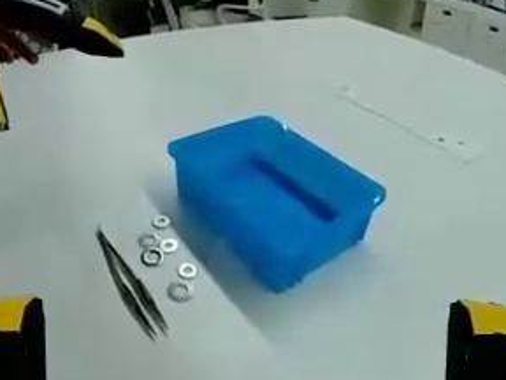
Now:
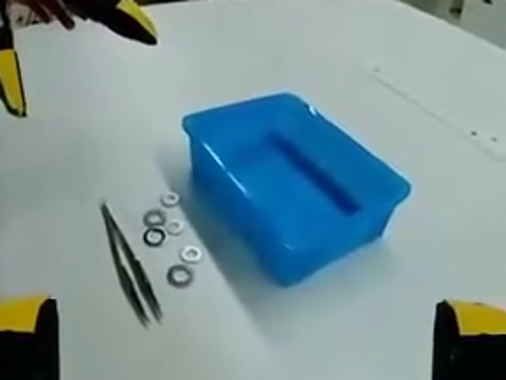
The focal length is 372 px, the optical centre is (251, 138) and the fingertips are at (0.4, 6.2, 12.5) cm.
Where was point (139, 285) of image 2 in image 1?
[142, 302]
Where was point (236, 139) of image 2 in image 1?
[219, 162]
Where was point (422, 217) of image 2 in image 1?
[399, 222]
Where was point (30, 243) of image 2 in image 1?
[30, 270]
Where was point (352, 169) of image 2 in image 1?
[329, 181]
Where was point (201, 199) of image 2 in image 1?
[191, 219]
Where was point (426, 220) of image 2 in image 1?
[403, 224]
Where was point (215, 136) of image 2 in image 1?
[199, 159]
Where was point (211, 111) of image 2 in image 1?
[194, 136]
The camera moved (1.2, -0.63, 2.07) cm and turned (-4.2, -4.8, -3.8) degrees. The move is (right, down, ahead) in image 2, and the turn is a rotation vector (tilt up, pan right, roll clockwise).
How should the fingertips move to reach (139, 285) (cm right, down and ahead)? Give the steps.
Same point in image 1: (142, 302)
Lens distortion: too large to triangulate
Estimated depth ≈ 23.5 cm
Right of the camera ≈ -7.8 cm
Down from the camera ≈ 10.1 cm
From the fingertips = (right, down, depth) − fingertips = (-7.8, 10.1, 23.5) − (0.4, 6.2, 12.5) = (-8.2, 3.9, 11.0) cm
Is that point where the fingertips would close? no
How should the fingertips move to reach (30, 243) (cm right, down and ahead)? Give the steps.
Same point in image 1: (30, 270)
Lens distortion: too large to triangulate
Estimated depth ≈ 24.8 cm
Right of the camera ≈ -17.4 cm
Down from the camera ≈ 8.3 cm
From the fingertips = (right, down, depth) − fingertips = (-17.4, 8.3, 24.8) − (0.4, 6.2, 12.5) = (-17.8, 2.1, 12.3) cm
Is that point where the fingertips would close? no
